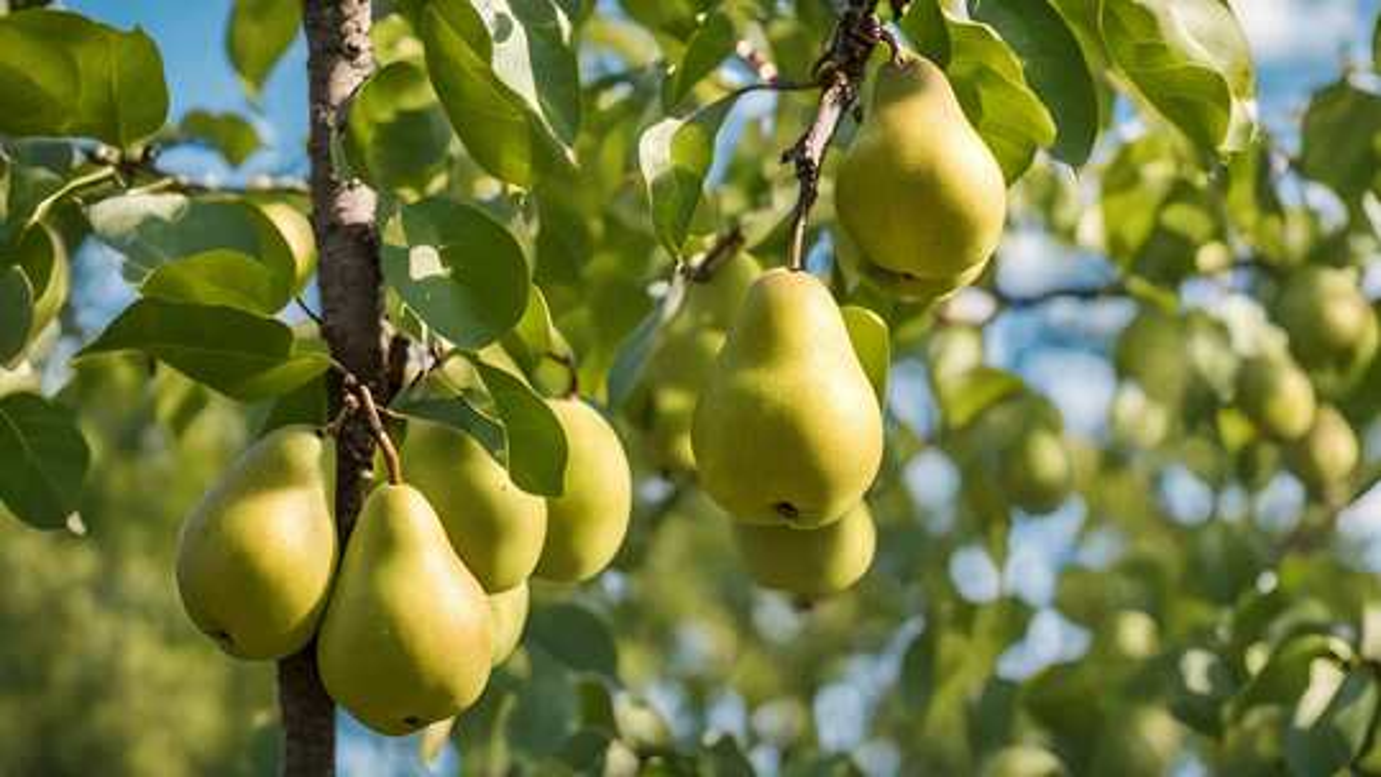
End to end, the pear stem seen at (377, 430) spans about 0.043 metres.
The true width of the pear seen at (788, 410) is 0.065 metres.
The Euclidean distance from the green leaf seen at (213, 346) to the pear seen at (788, 410) measures 0.210 metres.
